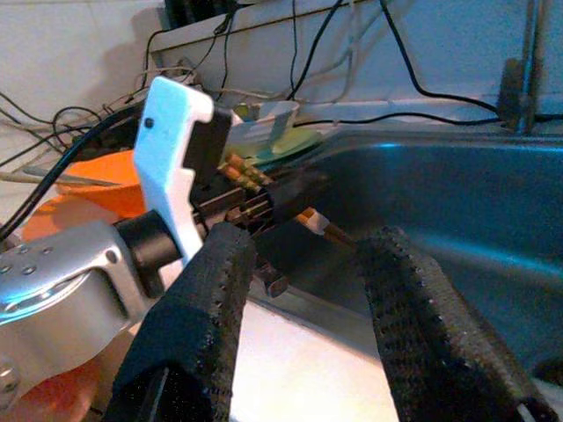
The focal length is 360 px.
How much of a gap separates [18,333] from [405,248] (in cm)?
14.4

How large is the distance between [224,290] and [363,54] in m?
0.607

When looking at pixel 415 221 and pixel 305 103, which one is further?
pixel 305 103

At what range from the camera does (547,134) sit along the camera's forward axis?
430 millimetres

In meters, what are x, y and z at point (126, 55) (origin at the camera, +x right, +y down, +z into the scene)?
(-0.410, -0.404, 0.946)

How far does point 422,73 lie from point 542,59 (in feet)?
0.494

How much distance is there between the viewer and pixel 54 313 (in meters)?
0.139

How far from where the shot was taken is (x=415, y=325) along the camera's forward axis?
6.9 centimetres

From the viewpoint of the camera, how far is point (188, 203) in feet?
0.567

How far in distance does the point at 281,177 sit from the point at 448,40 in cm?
42.2

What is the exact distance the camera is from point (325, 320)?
0.731ft

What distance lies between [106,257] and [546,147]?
479 millimetres

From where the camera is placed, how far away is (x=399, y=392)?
74 millimetres

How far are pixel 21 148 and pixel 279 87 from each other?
23.93 inches

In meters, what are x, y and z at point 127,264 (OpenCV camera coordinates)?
(-0.069, 0.026, 0.160)

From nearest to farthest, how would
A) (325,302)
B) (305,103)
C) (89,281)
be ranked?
(89,281)
(325,302)
(305,103)

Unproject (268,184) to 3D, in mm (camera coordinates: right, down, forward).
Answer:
(-7, -14, 224)

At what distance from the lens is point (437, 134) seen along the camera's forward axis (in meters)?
0.508

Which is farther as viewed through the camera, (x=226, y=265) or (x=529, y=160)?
(x=529, y=160)

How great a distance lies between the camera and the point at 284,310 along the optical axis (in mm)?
236

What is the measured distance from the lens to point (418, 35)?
1.718ft

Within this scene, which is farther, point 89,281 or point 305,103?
point 305,103

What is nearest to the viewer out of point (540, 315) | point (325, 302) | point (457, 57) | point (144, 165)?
point (144, 165)
